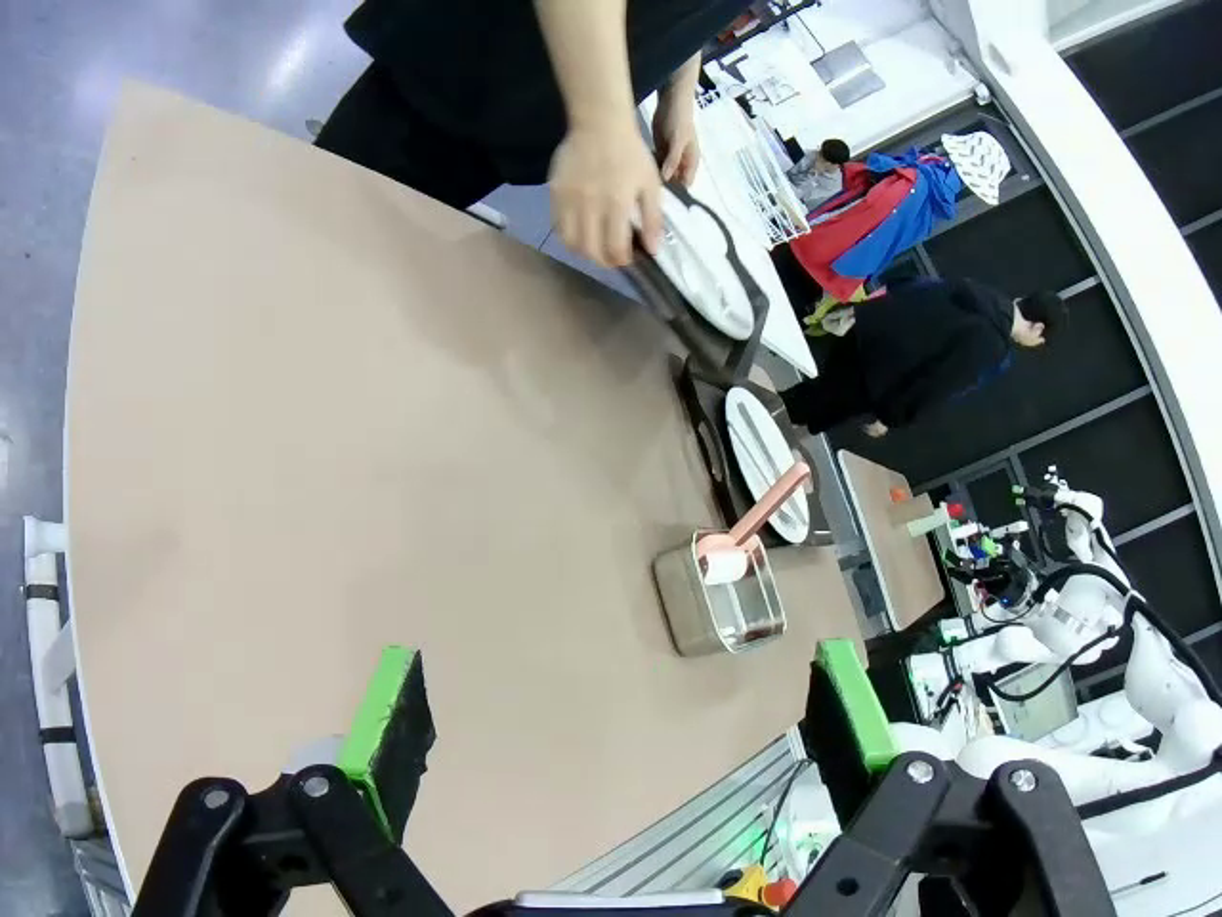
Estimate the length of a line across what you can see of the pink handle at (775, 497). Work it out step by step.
Physical size ≈ 10.8 cm
Opposite edges: (734, 541), (806, 465)
Size in pixels = √((806 - 734)² + (541 - 465)²) = 105 px
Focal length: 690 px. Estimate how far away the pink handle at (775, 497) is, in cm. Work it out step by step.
Depth = focal length · physical size / size in pixels = 690 · 10.8 / 105 = 71.0 cm
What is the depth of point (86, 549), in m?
0.268
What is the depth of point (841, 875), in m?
0.073
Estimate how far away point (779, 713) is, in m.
0.790
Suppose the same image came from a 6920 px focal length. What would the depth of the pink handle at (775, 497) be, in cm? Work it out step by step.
Depth = focal length · physical size / size in pixels = 6920 · 10.8 / 105 = 711.8 cm
